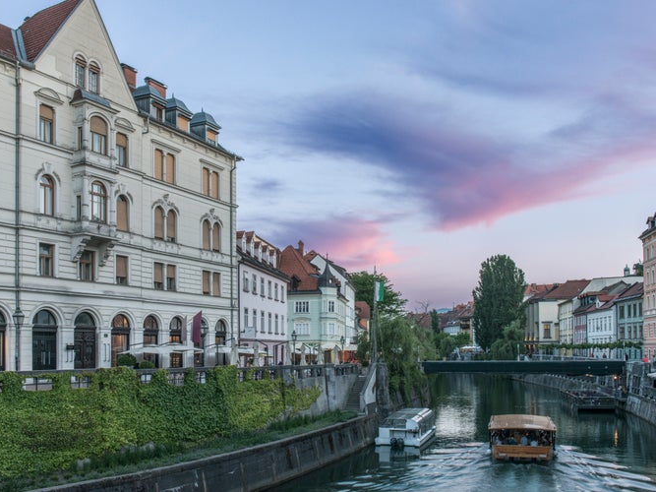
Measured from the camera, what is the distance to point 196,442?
33201 millimetres

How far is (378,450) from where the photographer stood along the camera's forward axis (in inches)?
1766

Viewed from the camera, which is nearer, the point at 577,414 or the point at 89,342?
the point at 89,342

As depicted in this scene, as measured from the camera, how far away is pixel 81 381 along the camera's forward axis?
28.5 metres

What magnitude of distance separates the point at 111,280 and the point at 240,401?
1163cm

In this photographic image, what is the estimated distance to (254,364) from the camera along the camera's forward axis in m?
41.8

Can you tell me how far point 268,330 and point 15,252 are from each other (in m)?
32.0

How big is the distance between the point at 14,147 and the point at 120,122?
25.1 feet

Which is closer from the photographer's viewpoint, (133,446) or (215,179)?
(133,446)

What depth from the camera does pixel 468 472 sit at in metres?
37.4

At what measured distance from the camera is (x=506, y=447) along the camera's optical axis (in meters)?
39.5

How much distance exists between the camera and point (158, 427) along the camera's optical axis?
3106cm

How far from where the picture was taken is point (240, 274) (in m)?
59.7

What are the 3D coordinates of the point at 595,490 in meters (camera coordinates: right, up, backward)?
(11.48, -10.49, -33.22)

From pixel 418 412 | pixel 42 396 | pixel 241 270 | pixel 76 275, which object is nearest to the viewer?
pixel 42 396

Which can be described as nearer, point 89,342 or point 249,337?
point 89,342

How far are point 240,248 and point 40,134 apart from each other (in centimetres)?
2542

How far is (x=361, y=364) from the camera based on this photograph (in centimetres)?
6248

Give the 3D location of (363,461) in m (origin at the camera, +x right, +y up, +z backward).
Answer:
(1.87, -11.39, -40.79)

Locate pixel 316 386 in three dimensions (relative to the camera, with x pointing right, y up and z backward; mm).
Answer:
(-705, -8367, -46154)

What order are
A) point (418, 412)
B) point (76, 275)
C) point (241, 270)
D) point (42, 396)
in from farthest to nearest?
point (241, 270) → point (418, 412) → point (76, 275) → point (42, 396)

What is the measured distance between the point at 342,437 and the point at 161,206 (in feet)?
59.6

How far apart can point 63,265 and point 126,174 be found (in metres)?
7.33
